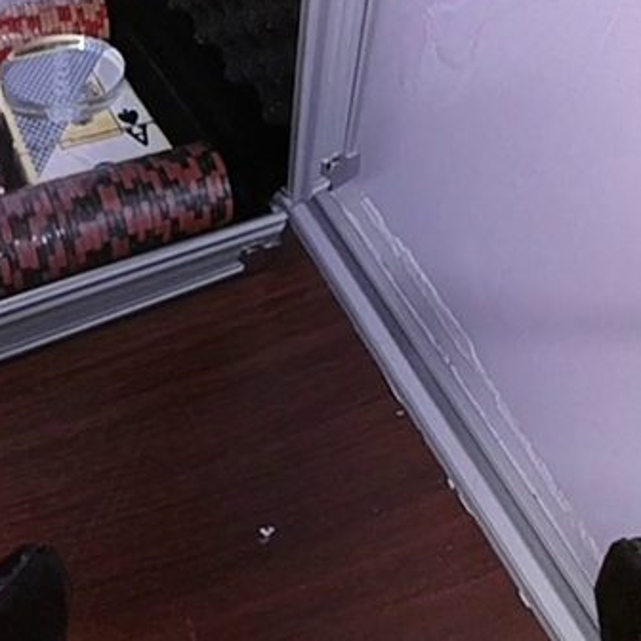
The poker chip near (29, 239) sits 0.21m from the camera.
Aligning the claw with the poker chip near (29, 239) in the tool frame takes 0.10m to the left and 0.01m up.
